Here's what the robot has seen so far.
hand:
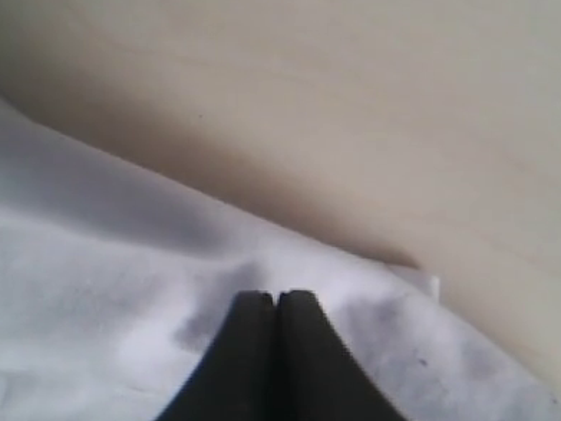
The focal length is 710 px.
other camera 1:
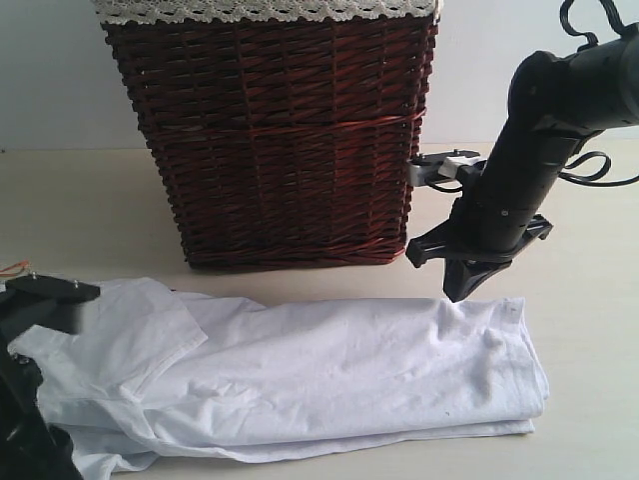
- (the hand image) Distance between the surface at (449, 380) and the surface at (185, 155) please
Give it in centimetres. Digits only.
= 8.2
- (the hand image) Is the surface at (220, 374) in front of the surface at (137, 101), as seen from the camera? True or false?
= true
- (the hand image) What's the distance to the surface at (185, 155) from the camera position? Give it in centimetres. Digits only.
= 17.3
